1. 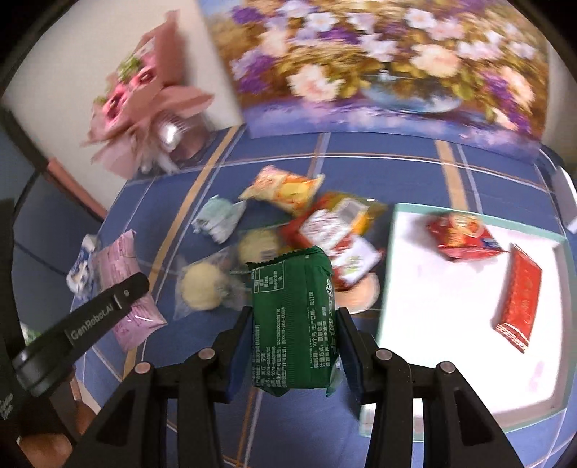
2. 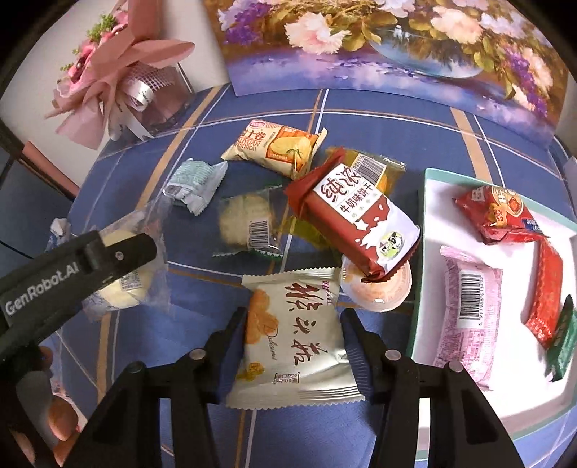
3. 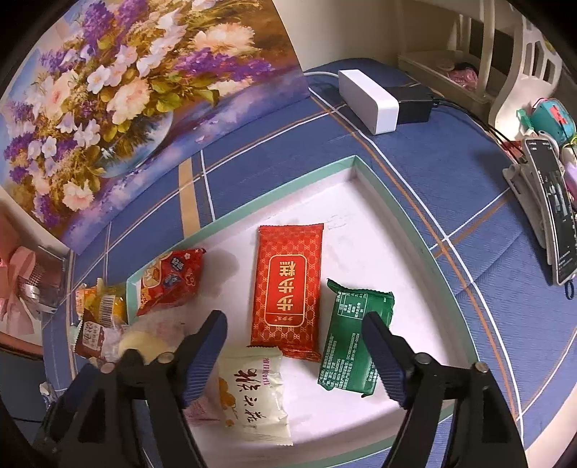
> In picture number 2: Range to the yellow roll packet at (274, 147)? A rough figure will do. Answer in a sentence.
The range from the camera to the yellow roll packet at (274, 147) is 8 in.
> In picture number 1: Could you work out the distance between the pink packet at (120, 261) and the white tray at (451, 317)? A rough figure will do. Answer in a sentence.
In the real scene, the pink packet at (120, 261) and the white tray at (451, 317) are separated by 12 in, point to point.
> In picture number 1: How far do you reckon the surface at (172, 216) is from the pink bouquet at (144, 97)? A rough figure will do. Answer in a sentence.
In the real scene, the surface at (172, 216) and the pink bouquet at (144, 97) are separated by 9 in, point to point.
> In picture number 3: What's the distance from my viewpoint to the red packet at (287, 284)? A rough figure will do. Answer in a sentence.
The camera sees the red packet at (287, 284) at a depth of 7 in.
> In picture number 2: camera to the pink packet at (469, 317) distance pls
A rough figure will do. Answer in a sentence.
The estimated depth of the pink packet at (469, 317) from the camera is 4 in.
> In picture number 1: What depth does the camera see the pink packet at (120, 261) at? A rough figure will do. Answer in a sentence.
From the lens, the pink packet at (120, 261) is about 6 in away.
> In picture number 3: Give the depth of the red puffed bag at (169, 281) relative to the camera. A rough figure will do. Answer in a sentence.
Along the camera's viewing axis, the red puffed bag at (169, 281) is 6 in out.
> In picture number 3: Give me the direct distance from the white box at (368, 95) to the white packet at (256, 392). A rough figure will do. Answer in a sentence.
The real-world distance between the white box at (368, 95) and the white packet at (256, 392) is approximately 12 in.
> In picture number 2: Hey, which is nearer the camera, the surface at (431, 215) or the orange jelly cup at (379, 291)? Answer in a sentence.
In the comparison between the surface at (431, 215) and the orange jelly cup at (379, 291), the closer to the camera is the orange jelly cup at (379, 291).
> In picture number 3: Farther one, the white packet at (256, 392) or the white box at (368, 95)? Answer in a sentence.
From the camera's viewpoint, the farther of the white packet at (256, 392) and the white box at (368, 95) is the white box.
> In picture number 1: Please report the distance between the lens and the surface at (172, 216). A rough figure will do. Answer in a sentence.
Looking through the camera, the surface at (172, 216) is about 15 in away.
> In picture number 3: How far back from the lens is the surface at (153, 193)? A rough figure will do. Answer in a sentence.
The range from the camera to the surface at (153, 193) is 12 in.
